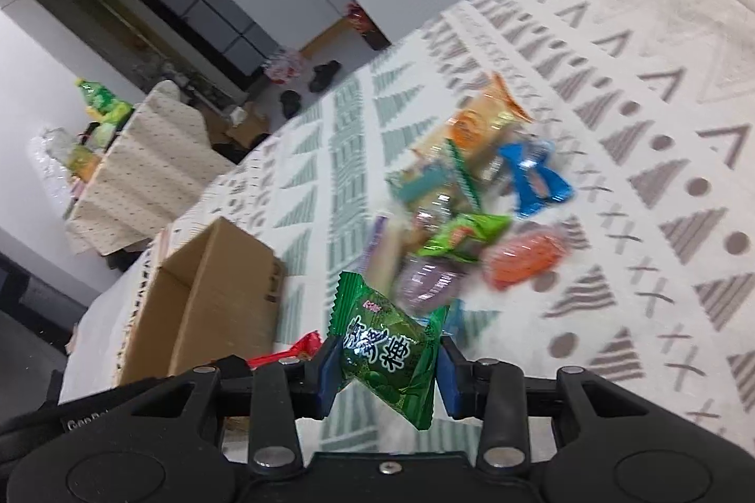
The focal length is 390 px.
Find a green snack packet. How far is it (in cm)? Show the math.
Position in the image: (462, 239)
Edges: (463, 261), (465, 214)
Apparent size = sqrt((465 - 463)^2 + (261 - 214)^2) = 47 px
Real size: about 3.3 cm
Depth = focal length * real size / apparent size = 390 * 3.3 / 47 = 27.4 cm
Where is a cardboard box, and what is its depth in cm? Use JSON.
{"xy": [211, 303], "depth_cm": 31.7}
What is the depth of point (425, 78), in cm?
46.8
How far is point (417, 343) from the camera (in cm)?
13.4
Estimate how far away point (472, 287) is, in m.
0.267
